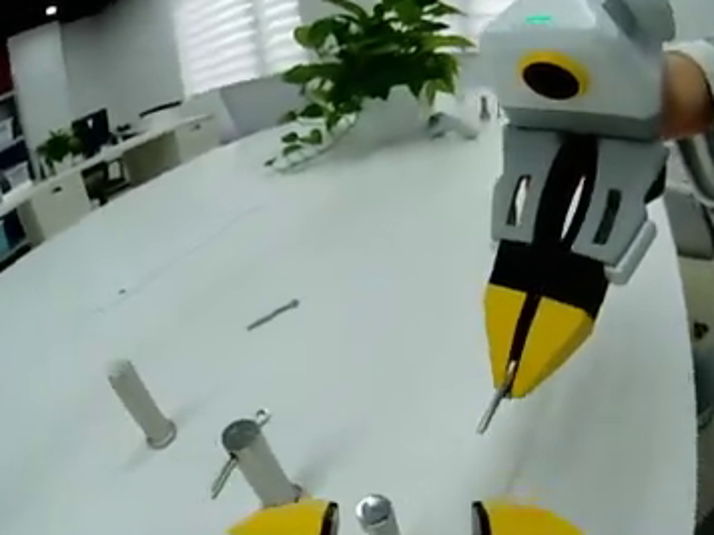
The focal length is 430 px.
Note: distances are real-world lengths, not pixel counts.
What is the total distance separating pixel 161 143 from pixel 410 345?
10.785 ft

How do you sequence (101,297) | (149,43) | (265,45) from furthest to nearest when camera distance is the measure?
(149,43)
(265,45)
(101,297)

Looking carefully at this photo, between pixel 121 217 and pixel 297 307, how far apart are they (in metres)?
0.636

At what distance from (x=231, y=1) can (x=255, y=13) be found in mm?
345

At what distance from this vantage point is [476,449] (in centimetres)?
21.8

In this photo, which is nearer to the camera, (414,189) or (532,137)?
(532,137)

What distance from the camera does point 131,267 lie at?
54.6 centimetres

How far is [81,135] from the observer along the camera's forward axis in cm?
288.7

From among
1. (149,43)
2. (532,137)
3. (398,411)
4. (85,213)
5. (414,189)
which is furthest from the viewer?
(149,43)

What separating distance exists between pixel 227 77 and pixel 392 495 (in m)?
3.929

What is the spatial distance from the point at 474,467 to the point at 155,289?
1.347 ft

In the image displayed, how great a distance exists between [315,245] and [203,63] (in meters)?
3.875

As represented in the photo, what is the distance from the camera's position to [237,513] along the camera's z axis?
0.203m

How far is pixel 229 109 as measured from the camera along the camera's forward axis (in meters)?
1.357

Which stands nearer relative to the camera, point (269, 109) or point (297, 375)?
point (297, 375)

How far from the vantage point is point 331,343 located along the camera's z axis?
0.326 m

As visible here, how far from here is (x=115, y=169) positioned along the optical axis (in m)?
3.579

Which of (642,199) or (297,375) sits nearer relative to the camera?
(642,199)

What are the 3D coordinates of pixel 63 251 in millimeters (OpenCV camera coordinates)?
(-596, -51, 710)

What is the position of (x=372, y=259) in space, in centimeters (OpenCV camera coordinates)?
(1.6, -0.8, 43.9)

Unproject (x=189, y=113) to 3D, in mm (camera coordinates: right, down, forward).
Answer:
(-1599, -1488, 3635)

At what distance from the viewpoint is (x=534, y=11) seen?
0.130m

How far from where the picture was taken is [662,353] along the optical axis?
24.9 cm
